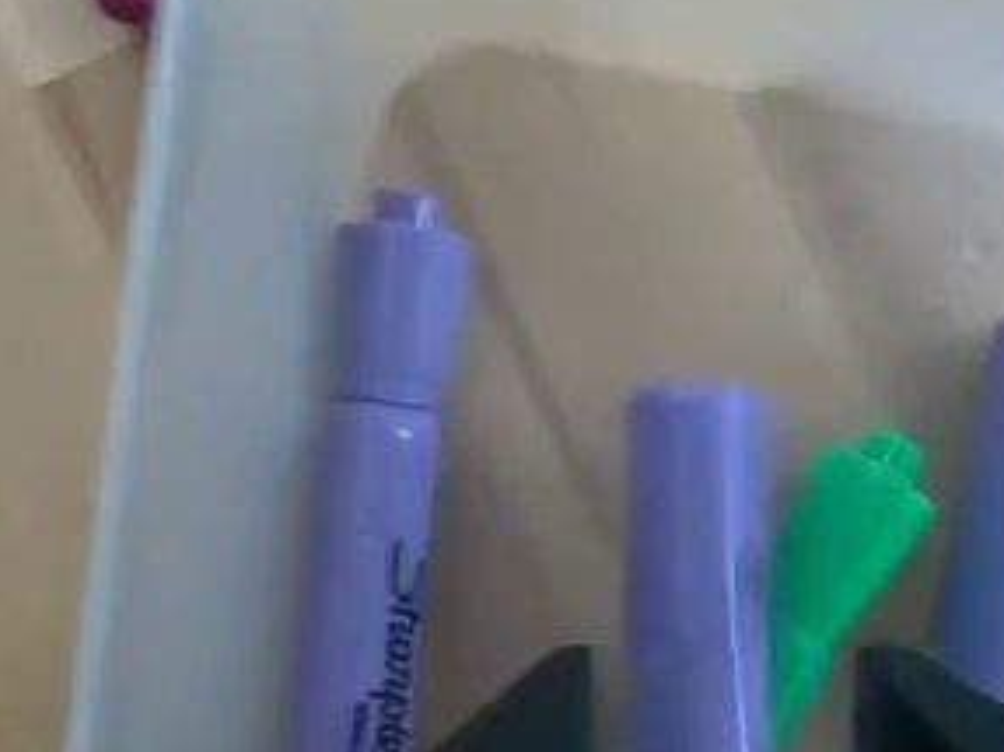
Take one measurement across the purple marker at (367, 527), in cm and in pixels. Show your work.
Physical size ≈ 1.5 cm
Edge pixels: (314, 522), (429, 533)
Size in the image = √((429 − 314)² + (533 − 522)²) = 116 px
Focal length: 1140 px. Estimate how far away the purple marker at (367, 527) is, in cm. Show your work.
Depth = focal length × physical size ÷ size in the image = 1140 × 1.5 ÷ 116 = 14.7 cm
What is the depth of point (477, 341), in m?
0.163
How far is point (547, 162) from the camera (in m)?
0.164
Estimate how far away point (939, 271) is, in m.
0.170
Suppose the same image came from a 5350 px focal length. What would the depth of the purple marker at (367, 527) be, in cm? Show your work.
Depth = focal length × physical size ÷ size in the image = 5350 × 1.5 ÷ 116 = 69.2 cm
